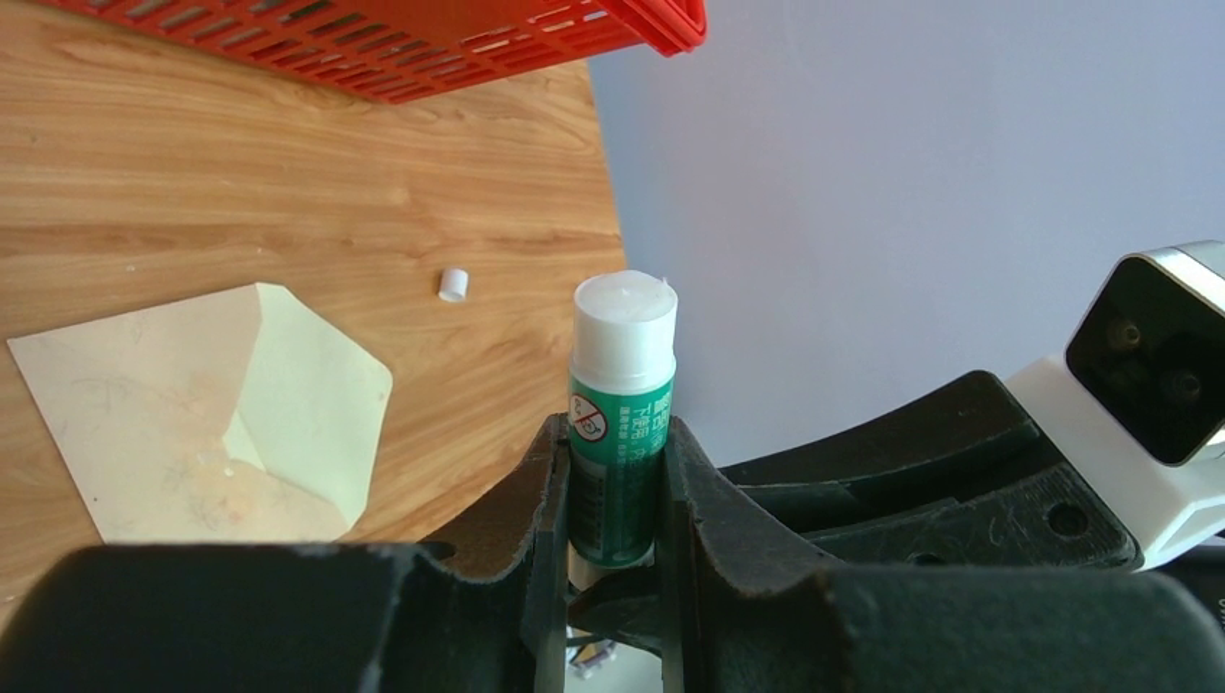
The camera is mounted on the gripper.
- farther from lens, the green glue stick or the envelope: The envelope.
